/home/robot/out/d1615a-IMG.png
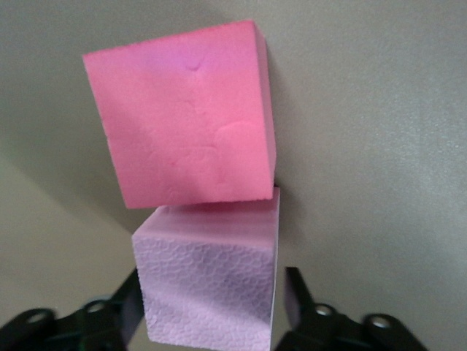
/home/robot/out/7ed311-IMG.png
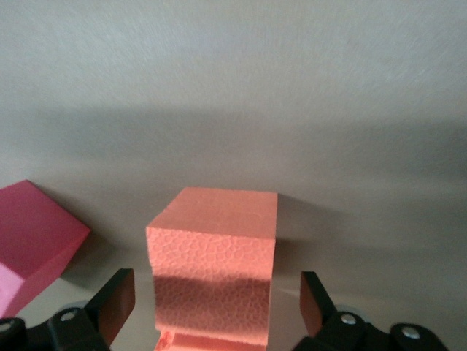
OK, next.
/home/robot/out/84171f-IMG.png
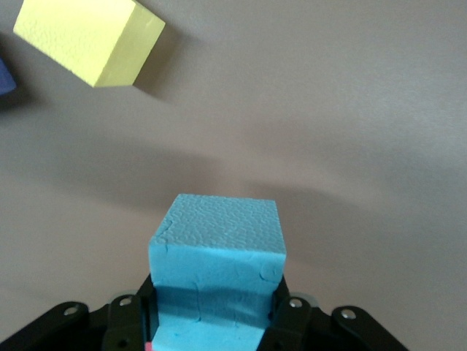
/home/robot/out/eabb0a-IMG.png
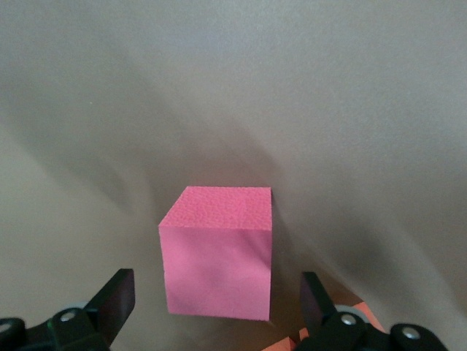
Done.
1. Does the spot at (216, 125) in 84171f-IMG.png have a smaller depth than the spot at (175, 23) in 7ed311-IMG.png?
No
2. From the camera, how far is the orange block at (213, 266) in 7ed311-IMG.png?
~128 mm
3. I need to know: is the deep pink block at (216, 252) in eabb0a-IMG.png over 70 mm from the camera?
Yes
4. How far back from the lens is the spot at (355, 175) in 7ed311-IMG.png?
~166 mm
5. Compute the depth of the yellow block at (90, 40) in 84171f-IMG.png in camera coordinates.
~179 mm
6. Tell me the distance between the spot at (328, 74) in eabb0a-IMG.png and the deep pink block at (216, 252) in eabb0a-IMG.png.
~124 mm
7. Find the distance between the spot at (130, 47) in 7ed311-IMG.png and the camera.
~163 mm
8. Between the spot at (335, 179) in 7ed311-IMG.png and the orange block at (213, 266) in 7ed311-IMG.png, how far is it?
~90 mm
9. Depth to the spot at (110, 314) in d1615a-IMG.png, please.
~106 mm
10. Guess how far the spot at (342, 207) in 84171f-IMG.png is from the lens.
~270 mm
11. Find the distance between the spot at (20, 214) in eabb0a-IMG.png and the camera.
~228 mm
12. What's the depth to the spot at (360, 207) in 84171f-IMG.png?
~269 mm
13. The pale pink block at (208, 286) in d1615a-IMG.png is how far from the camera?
~116 mm
